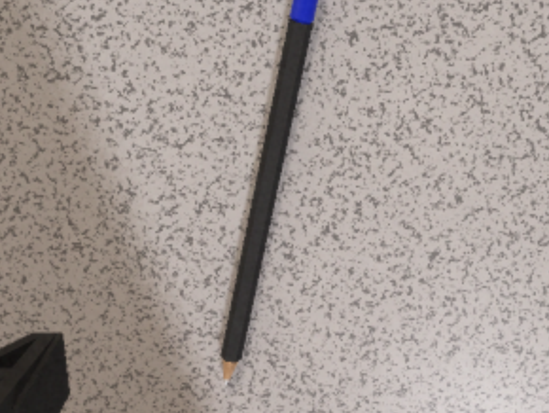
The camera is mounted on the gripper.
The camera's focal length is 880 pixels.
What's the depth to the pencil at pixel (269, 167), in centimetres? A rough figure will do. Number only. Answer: 26
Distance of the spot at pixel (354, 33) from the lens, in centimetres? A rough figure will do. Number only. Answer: 25
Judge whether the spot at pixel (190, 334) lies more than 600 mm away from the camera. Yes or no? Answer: no
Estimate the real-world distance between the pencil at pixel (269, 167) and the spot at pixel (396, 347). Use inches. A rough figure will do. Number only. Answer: 3
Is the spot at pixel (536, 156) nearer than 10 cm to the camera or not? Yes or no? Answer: no
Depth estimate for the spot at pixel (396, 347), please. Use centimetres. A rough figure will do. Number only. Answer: 29
